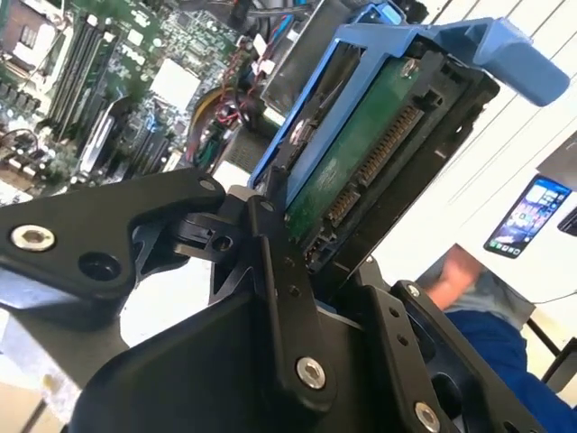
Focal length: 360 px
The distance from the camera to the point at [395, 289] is 122 millimetres.
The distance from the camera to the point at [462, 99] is 91 millimetres.
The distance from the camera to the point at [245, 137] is 390 millimetres.
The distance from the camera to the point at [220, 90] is 371 millimetres.
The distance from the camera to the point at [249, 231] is 103 millimetres.
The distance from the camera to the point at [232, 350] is 72 millimetres.
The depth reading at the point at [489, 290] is 986 millimetres.
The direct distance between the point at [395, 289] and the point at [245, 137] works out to 300 millimetres.
